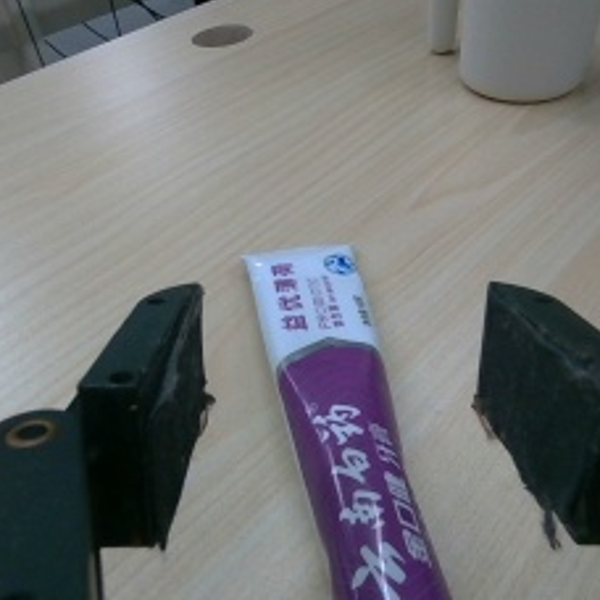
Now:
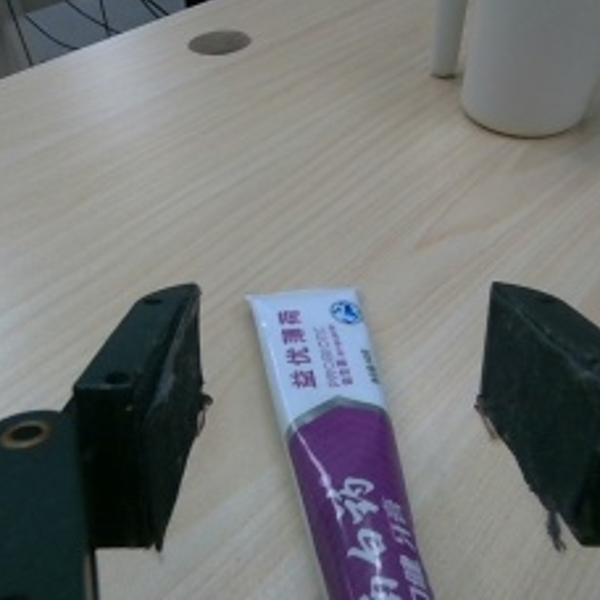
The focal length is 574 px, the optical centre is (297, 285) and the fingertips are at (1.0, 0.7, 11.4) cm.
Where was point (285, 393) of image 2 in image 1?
[276, 336]
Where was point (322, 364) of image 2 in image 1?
[313, 309]
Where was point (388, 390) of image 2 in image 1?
[382, 335]
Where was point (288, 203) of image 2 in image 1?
[286, 173]
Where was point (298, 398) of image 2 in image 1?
[289, 340]
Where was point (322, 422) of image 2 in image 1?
[312, 361]
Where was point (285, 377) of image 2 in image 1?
[276, 322]
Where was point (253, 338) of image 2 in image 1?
[249, 294]
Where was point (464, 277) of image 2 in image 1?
[460, 232]
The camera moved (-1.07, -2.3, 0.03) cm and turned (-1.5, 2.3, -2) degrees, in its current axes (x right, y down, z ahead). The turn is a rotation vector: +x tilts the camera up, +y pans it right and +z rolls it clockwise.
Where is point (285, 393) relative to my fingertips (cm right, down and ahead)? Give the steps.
In image 1: (276, 336)
Lens distortion: small
Without the rotation = (276, 336) rotated by (1.5, -2.3, 2) degrees = (251, 320)
Shift in y = 320 - 393 = -73 px
Pixels from centre = 320 - 285 = 35 px
Depth = (focal length × move down - pixels from centre × move ahead) / shift = (574 × (-2.3) - 35 × 0.03) / (-73) = (-1320.2 - 1.05) / (-73) = -1321.25 / (-73) = 18.1 cm
Right of the camera = (x - centre x) × depth / focal length = (285 - 297) × 18.1 / 574 = -0.4 cm
Down from the camera = (y - centre y) × depth / focal length = (393 - 285) × 18.1 / 574 = 3.4 cm
From the fingertips = (right, down, depth) - fingertips = (-0.4, 3.4, 18.1) - (1.0, 0.7, 11.4) = (-1.4, 2.7, 6.7) cm
Between the fingers? no
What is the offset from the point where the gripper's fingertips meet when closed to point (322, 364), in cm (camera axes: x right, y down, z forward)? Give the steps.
In image 1: (313, 309)
Lens distortion: small
Without the rotation = (313, 309) rotated by (1.5, -2.3, 2) degrees = (289, 294)
Shift in y = 294 - 364 = -70 px
Pixels from centre = 294 - 285 = 9 px
Depth = (focal length × move down - pixels from centre × move ahead) / shift = (574 × (-2.3) - 9 × 0.03) / (-70) = (-1320.2 - 0.27) / (-70) = -1320.47 / (-70) = 18.9 cm
Right of the camera = (x - centre x) × depth / focal length = (322 - 297) × 18.9 / 574 = 0.8 cm
Down from the camera = (y - centre y) × depth / focal length = (364 - 285) × 18.9 / 574 = 2.6 cm
From the fingertips = (right, down, depth) - fingertips = (0.8, 2.6, 18.9) - (1.0, 0.7, 11.4) = (-0.2, 1.9, 7.5) cm
Between the fingers? no
